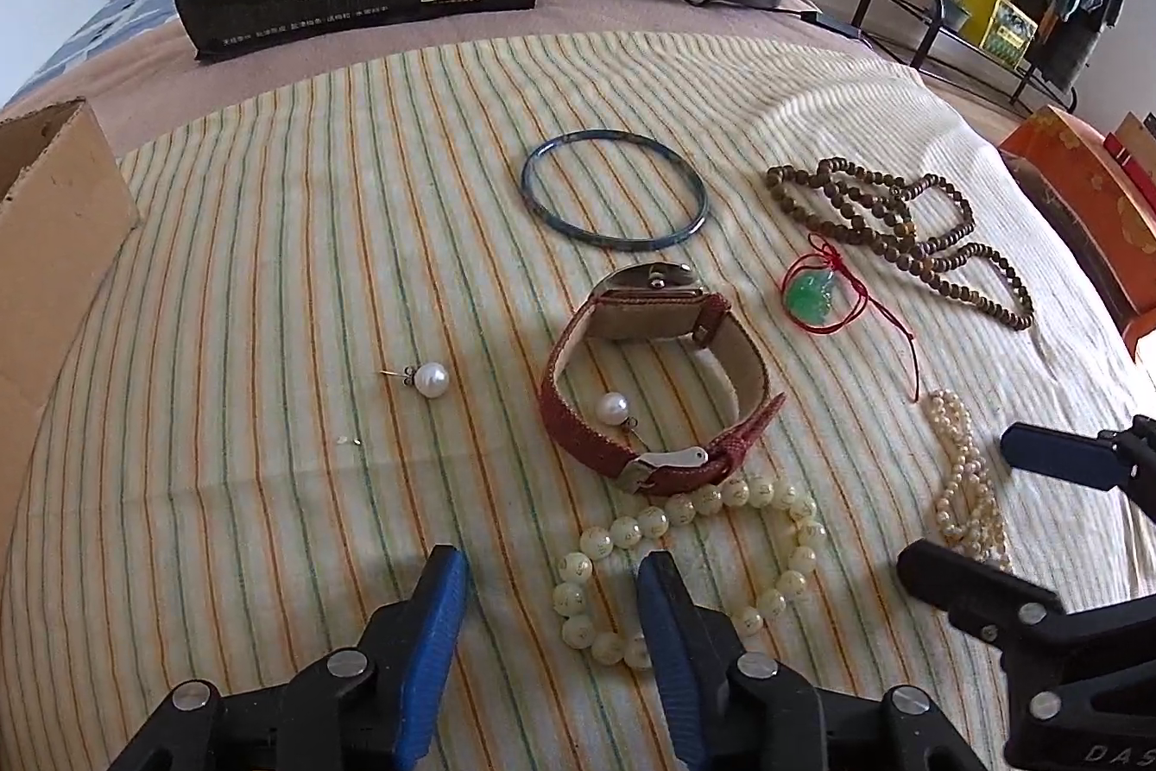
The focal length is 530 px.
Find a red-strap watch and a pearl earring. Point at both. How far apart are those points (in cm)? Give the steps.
Red-strap watch: pixel (652, 299), depth ≈ 13.4 cm
Pearl earring: pixel (431, 377), depth ≈ 13.1 cm
Gap in the image plane ≈ 6.0 cm
Depth gap = 13.4 - 13.1 = 0.3 cm
Straight-line distance = √(gap in the image plane² + depth gap²) = √(6.0² + 0.3²) = 6.0 cm
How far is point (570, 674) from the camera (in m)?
0.109
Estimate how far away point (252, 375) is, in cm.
13.3
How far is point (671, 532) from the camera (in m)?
0.127
